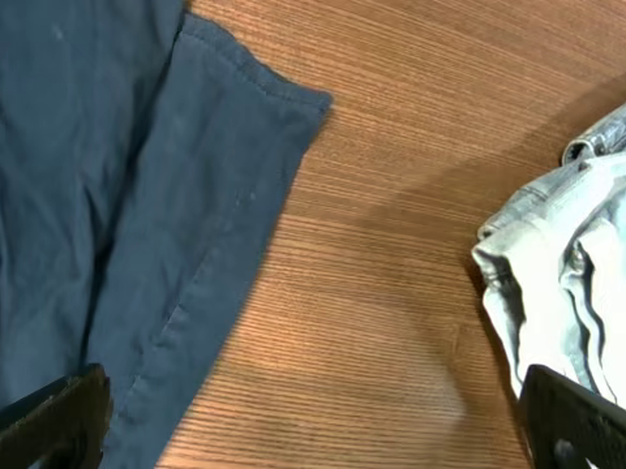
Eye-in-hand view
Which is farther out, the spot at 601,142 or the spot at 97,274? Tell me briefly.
That would be the spot at 601,142.

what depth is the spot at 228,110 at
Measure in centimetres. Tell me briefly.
The spot at 228,110 sits about 21.7 centimeters away.

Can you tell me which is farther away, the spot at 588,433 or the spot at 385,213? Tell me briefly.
The spot at 385,213 is further.

